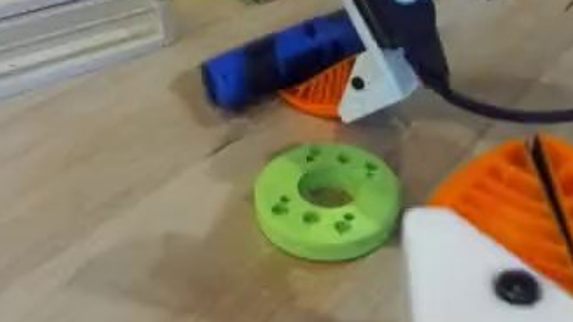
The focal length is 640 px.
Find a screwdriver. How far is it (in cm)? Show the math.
Pixel: (282, 58)
Edges: (269, 33), (291, 86)
Size in pixels = √((291 - 269)² + (86 - 33)²) = 57 px
Physical size ≈ 4.3 cm
Distance from the camera = focal length · physical size / size in pixels = 640 · 4.3 / 57 = 48.3 cm
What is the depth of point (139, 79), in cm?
49.8
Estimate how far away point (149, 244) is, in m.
0.367
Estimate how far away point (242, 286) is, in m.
0.348
